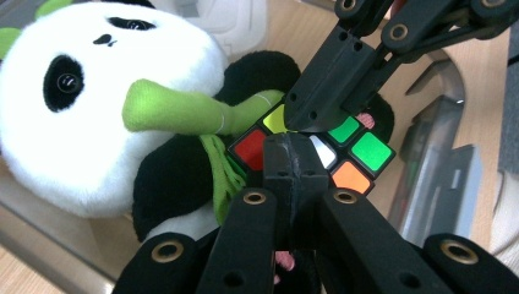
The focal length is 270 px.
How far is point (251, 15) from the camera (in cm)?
32.5
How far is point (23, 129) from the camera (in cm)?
12.3
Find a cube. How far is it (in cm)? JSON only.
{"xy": [355, 150], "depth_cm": 10.2}
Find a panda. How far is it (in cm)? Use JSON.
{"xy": [92, 110], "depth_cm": 11.7}
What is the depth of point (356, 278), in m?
0.051
